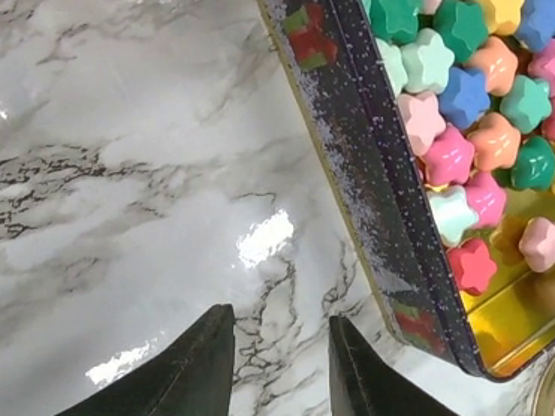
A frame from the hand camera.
What distance along the pointing axis separates the jaws from the tin at 355,166? Roughly is fine. Write numbers in words.
=> Seven centimetres.
Gripper aimed at the tin at 355,166, within 3.8 centimetres? Return a boolean.
=> True
